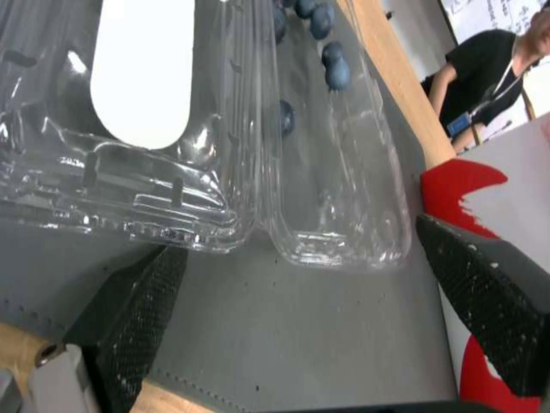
Seen from the camera, the spot at pixel (423, 193) lies at a depth of 40.1 centimetres.
The camera sees the spot at pixel (385, 302) at a depth of 23.4 centimetres.
From the camera's viewpoint, the closer of the spot at pixel (367, 316) and the spot at pixel (70, 202) is the spot at pixel (70, 202).
Seen from the camera, the spot at pixel (260, 206) lies at a depth of 15.3 centimetres.
Looking at the spot at pixel (470, 211) and the spot at pixel (497, 32), what sits nearer the lens is the spot at pixel (470, 211).
A straight line from the spot at pixel (385, 302) to the spot at pixel (70, 202) would be 22.3 centimetres long.
